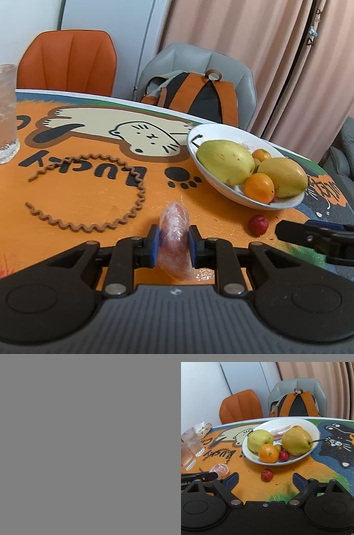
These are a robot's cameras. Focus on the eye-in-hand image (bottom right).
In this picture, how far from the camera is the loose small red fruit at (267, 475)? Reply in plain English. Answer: 0.193 m from the camera.
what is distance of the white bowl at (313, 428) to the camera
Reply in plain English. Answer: Around 0.239 m.
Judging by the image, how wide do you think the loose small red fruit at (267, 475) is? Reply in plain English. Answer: Somewhere near 0.026 m.
